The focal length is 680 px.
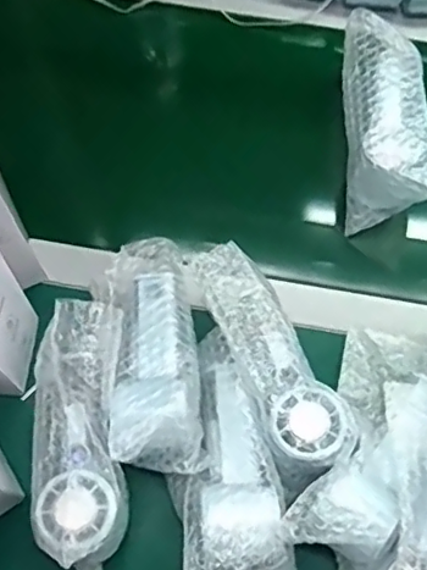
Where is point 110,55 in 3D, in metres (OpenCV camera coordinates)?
(-0.121, -0.268, 0.820)

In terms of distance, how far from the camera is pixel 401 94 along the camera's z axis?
2.064 ft

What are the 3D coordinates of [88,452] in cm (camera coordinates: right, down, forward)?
(-9.3, 12.5, 50.3)

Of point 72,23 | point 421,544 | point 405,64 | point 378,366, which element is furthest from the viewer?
point 72,23

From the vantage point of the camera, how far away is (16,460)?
0.545 m

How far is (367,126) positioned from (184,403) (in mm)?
301

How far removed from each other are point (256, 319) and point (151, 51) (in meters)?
0.445

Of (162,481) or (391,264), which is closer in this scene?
(162,481)

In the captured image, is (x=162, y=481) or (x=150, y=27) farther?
(x=150, y=27)

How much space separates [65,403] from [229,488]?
0.470ft

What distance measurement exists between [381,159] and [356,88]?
0.277 ft

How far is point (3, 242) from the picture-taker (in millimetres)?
541

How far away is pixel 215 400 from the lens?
0.533m

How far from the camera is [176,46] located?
0.842 m

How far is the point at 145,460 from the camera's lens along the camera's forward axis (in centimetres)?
51.7

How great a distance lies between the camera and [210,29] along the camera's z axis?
32.97 inches

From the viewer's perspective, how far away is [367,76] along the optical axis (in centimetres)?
64.2

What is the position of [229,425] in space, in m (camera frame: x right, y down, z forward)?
(0.013, 0.108, 0.517)

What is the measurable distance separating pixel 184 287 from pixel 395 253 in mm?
309

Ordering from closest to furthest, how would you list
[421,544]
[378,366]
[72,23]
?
[421,544], [378,366], [72,23]

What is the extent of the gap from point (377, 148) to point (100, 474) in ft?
1.187

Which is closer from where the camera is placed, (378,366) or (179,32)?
(378,366)

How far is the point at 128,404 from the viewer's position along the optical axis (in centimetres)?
50.5
